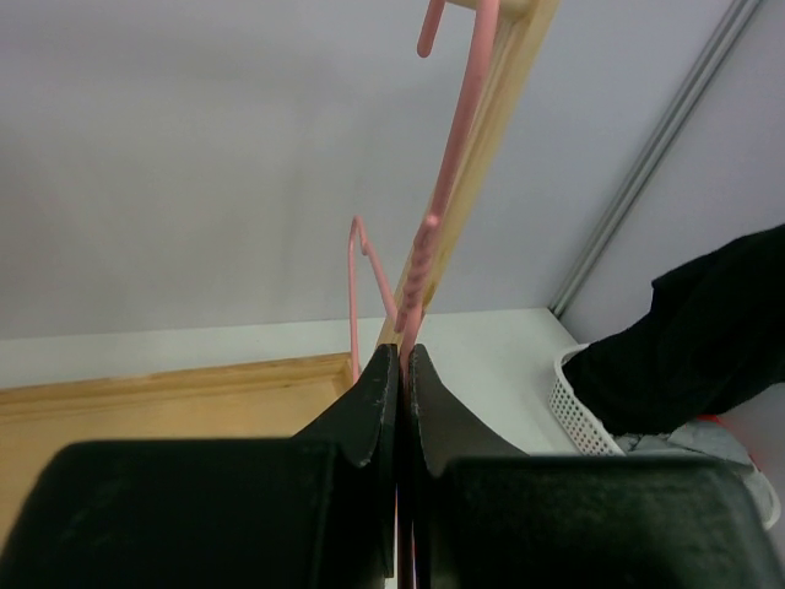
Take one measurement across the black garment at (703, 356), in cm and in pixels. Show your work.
Actual span ≈ 20.3 cm
Endpoints: (663, 276), (729, 409)
Span in the image = √((729 - 663)² + (409 - 276)²) = 148 px
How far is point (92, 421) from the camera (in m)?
0.584
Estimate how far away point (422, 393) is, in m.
0.102
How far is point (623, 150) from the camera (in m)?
0.861
